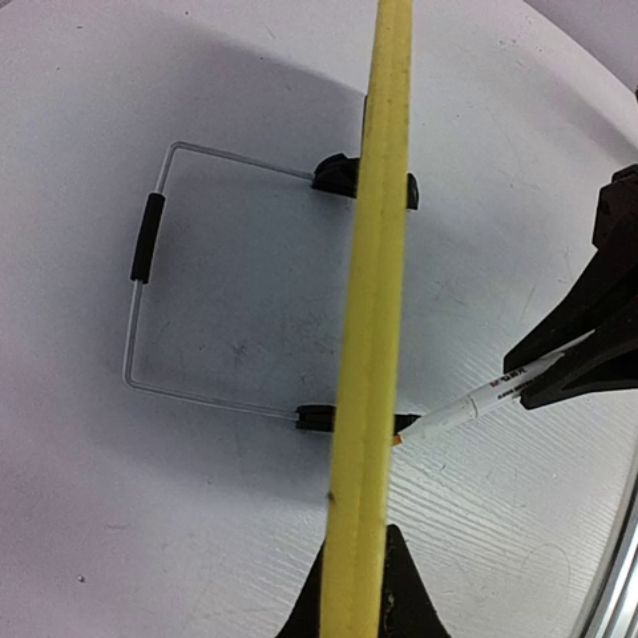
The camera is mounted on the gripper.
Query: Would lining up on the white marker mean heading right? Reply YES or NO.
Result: YES
